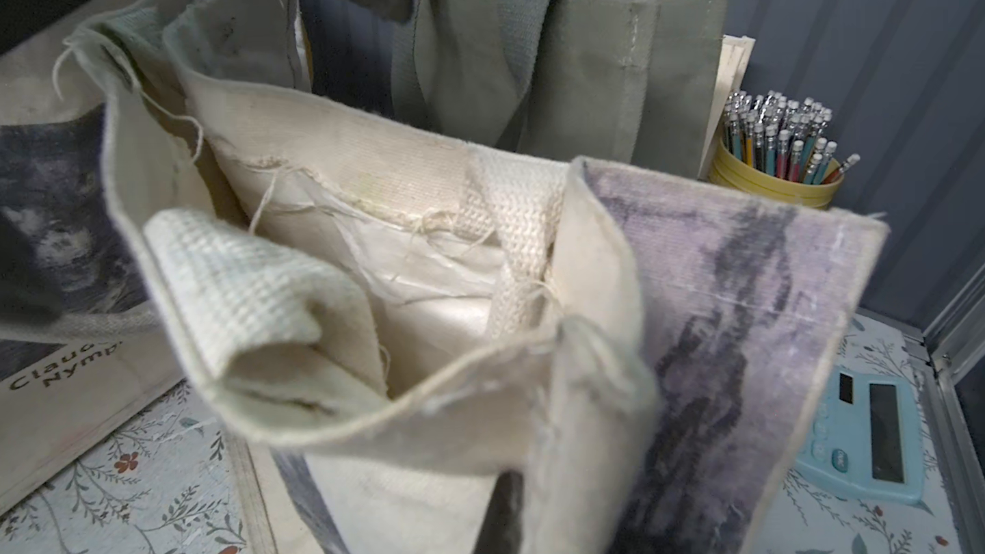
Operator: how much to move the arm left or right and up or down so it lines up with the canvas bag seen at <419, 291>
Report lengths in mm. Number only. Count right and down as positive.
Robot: (-30, -23)
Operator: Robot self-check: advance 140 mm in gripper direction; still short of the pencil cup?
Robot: yep
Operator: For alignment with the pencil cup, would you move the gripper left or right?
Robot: right
